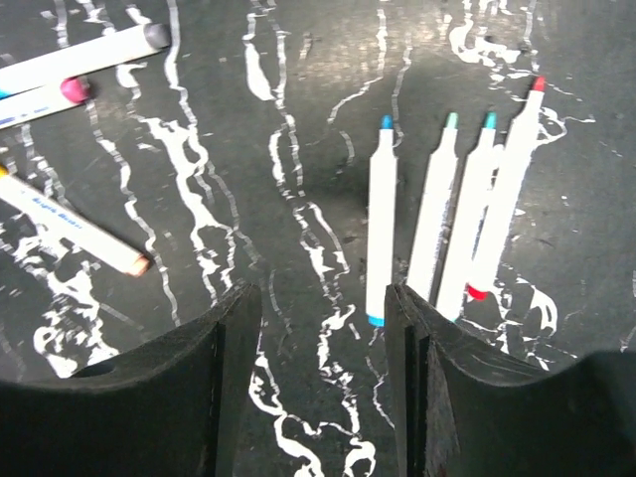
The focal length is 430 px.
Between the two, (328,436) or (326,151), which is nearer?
(326,151)

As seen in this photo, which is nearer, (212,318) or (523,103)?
(212,318)

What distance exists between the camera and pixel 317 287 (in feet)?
0.811

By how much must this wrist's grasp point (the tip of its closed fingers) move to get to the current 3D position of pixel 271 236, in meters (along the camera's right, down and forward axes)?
(-0.027, -0.020, 0.092)

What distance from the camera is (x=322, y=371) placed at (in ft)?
0.872

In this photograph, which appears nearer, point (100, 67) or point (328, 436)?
point (100, 67)

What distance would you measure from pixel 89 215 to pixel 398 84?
18.8 centimetres

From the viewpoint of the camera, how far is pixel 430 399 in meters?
0.080

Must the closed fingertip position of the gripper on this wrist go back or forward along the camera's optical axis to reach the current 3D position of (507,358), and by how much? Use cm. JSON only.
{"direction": "back", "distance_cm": 7.0}

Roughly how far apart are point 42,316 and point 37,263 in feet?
0.125

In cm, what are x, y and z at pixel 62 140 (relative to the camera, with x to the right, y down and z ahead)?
(-14.0, -5.4, 24.4)

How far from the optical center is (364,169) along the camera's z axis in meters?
0.220

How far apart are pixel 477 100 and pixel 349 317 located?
0.442 feet

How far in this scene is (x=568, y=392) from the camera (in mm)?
39

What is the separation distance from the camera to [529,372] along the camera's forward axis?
6.9cm

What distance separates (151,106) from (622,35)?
0.226 meters

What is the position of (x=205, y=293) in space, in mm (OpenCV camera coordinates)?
(-67, 33, 262)

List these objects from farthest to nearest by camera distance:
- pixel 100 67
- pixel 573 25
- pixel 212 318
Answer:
pixel 100 67
pixel 573 25
pixel 212 318

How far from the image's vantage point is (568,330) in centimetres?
22.9

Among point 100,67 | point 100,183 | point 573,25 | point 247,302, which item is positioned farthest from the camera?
point 100,183

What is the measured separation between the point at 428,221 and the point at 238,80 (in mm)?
119

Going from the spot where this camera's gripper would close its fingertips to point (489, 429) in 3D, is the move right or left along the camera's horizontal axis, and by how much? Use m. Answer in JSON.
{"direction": "right", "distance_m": 0.020}

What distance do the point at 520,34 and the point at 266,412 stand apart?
26.0 centimetres

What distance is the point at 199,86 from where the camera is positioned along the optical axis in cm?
22.1

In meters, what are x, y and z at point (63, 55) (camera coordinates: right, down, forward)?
(-0.126, -0.091, 0.221)

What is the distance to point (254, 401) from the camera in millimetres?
283

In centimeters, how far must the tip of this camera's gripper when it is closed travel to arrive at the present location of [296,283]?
10.0
